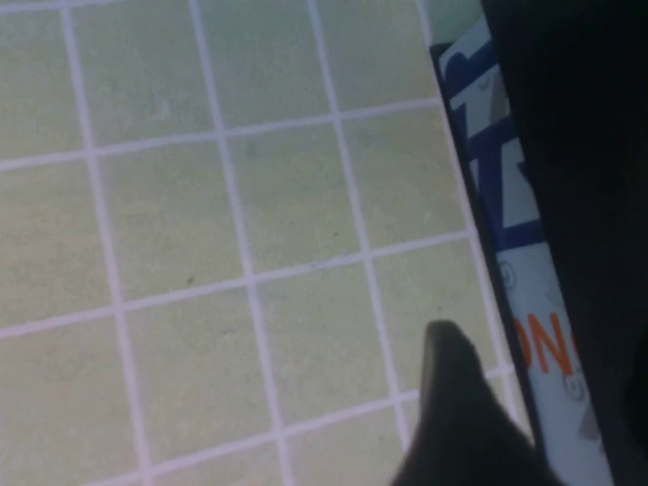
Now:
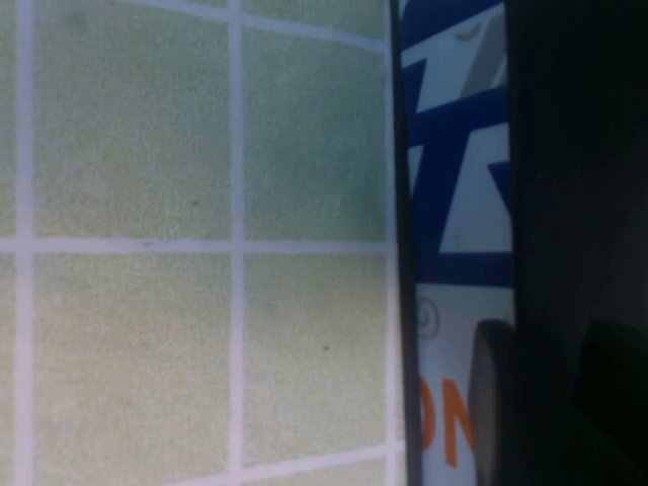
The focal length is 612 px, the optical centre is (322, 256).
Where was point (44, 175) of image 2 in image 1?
[251, 239]
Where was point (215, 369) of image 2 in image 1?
[369, 333]
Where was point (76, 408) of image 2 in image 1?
[295, 366]
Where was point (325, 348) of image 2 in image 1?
[439, 309]
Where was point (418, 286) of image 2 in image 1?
[497, 254]
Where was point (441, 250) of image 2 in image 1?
[504, 226]
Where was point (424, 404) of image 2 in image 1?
[520, 336]
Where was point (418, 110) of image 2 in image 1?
[468, 136]
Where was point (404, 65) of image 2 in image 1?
[453, 108]
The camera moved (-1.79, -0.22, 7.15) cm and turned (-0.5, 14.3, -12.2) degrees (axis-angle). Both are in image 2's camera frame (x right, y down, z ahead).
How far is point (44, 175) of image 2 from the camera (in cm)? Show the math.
In image 1: (251, 239)
Lens distortion: small
Corrected for the turn = (251, 239) rotated by (0.5, -14.3, 12.2) degrees = (96, 200)
Parallax in x = 96 - 44 = 52 px
Pixels from centre = 96 - 322 = -226 px
Depth = (focal length × move right - pixels from centre × move ahead) / parallax = (612 × (-1.79) - (-226) × 7.15) / 52 = (-1095.48 - (-1615.9)) / 52 = 520.42 / 52 = 10.0 cm
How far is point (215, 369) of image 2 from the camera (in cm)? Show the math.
In image 1: (369, 333)
Lens distortion: small
Corrected for the turn = (369, 333) rotated by (0.5, -14.3, 12.2) degrees = (199, 321)
Parallax in y = 321 - 369 = -48 px
Pixels from centre = 321 - 256 = 65 px
Depth = (focal length × move down - pixels from centre × move ahead) / parallax = (612 × (-0.22) - 65 × 7.15) / (-48) = (-134.64 - 464.75) / (-48) = -599.39 / (-48) = 12.5 cm
